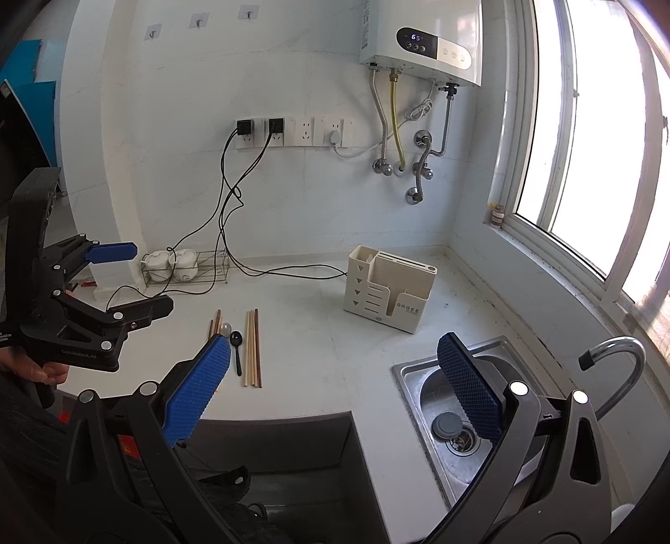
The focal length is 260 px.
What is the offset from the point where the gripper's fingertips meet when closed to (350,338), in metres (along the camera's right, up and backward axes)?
(0.040, -0.146, -0.492)

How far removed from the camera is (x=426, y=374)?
52.9 cm

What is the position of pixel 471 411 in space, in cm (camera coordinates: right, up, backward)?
(5.2, -5.5, -7.5)

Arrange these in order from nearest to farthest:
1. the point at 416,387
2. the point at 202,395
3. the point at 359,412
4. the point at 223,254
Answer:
the point at 202,395
the point at 359,412
the point at 416,387
the point at 223,254

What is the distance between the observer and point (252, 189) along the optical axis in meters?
0.734

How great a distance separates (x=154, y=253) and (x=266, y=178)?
0.460 metres

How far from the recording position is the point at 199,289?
739mm

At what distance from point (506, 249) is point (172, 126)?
42.90 inches

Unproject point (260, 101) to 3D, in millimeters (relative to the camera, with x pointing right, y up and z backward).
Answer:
(-203, 459, -592)

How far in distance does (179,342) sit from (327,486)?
2.437 ft

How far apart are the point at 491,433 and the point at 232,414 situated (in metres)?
0.476

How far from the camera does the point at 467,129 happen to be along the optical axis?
736 mm

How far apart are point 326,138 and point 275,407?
697 millimetres

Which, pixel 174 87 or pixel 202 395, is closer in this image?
pixel 202 395

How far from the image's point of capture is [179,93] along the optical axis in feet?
1.688

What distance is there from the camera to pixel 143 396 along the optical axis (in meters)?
0.059

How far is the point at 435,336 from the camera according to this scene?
2.081 ft

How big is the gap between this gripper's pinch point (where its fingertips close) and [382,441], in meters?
0.382

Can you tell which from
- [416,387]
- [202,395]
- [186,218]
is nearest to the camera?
[202,395]

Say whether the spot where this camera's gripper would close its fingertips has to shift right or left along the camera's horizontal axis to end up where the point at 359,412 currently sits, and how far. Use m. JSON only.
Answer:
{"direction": "right", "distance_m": 0.048}

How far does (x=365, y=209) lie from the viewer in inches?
33.38

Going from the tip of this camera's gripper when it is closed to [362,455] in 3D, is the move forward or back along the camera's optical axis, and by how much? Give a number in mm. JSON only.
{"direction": "forward", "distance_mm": 226}

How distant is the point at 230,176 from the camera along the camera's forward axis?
69.7cm

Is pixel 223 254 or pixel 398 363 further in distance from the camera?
pixel 223 254

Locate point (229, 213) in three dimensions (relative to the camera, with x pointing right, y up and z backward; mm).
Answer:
(-330, 164, -760)

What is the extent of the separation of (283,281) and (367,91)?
0.647m
